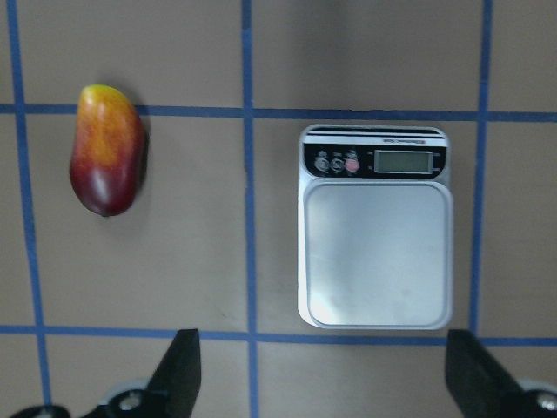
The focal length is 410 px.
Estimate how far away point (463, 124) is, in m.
0.418
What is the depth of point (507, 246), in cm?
43.9
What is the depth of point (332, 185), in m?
0.399
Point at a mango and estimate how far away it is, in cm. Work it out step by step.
Pixel: (107, 160)
Edges: (100, 215), (116, 89)
Size in pixels = sqrt((116 - 100)^2 + (215 - 89)^2) = 127 px
True size ≈ 12.5 cm
Depth = focal length * true size / size in pixels = 410 * 12.5 / 127 = 40.4 cm
